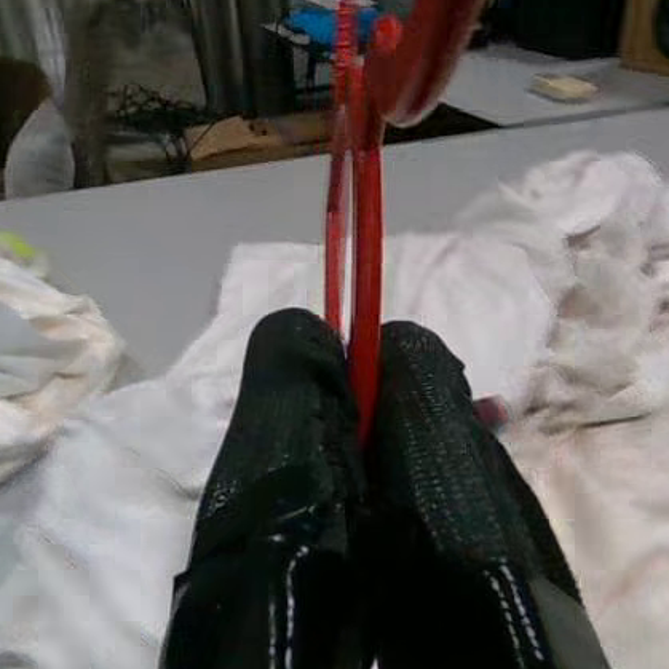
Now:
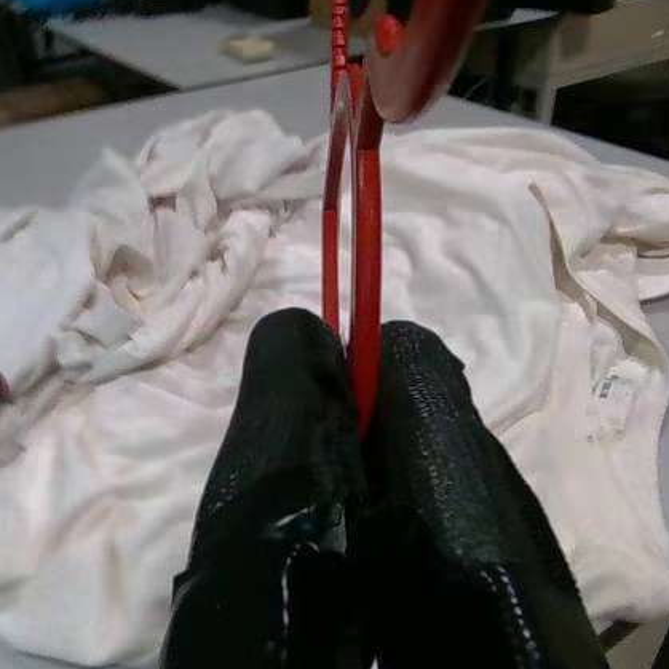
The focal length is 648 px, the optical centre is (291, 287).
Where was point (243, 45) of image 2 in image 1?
[559, 84]
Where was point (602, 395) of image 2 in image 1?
out of view
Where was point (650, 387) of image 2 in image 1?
out of view
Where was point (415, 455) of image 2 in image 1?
on the gripper
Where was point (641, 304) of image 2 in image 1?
out of view
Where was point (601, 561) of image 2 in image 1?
out of view
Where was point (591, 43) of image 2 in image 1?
out of view
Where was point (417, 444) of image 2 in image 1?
on the gripper
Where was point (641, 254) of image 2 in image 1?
out of view
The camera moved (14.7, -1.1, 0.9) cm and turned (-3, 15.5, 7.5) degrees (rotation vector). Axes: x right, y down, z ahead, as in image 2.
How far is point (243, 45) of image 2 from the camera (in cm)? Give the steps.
Match in image 1: (559, 84)
Lens distortion: small
Without the rotation = (559, 84) rotated by (3, -15.5, -7.5) degrees = (345, 40)
Parallax in x = 345 - 243 = 102 px
Pixels from centre = 345 - 291 = 54 px
Depth = (focal length * move right - pixels from centre * move ahead) / parallax = (648 * 14.7 - 54 * 0.9) / 102 = (9525.6 - 48.6) / 102 = 9477 / 102 = 92.9 cm
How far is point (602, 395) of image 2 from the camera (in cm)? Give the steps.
Match in image 1: out of view, so can't triangulate
Depth: about 29.1 cm
